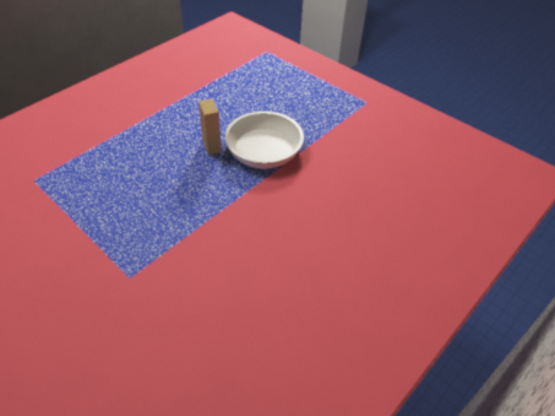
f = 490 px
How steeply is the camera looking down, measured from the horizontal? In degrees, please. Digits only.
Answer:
49
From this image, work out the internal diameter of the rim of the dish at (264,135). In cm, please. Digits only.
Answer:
11
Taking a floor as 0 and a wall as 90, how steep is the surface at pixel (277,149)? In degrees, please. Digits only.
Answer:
0
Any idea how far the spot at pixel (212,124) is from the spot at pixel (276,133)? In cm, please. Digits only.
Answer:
12
